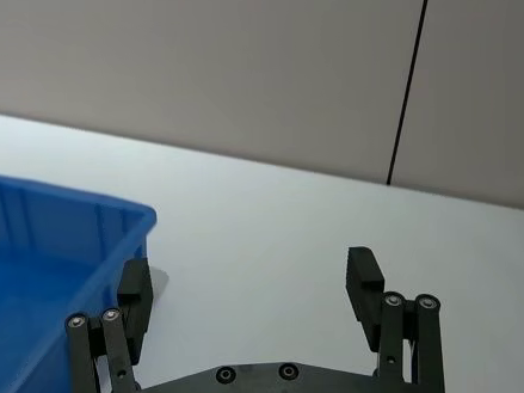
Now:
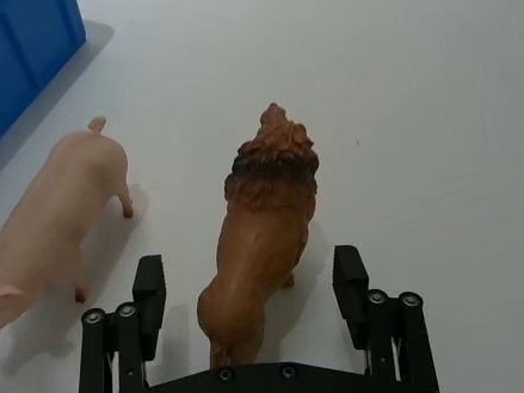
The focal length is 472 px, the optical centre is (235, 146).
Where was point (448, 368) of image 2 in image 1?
out of view
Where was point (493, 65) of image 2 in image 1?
[474, 323]
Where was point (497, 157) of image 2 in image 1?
out of view
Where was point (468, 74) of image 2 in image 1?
[456, 332]
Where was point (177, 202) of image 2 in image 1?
out of view
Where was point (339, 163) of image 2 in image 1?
out of view
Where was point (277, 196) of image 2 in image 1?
out of view
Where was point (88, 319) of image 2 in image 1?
on the gripper
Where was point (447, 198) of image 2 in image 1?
out of view
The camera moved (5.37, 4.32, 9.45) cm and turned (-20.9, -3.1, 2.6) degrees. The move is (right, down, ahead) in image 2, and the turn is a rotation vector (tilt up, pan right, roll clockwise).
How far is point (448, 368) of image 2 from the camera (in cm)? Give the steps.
Match in image 1: out of view, so can't triangulate
Estimated depth ≈ 17.6 cm
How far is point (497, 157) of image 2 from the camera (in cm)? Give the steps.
Match in image 1: out of view, so can't triangulate
Estimated depth ≈ 24.2 cm
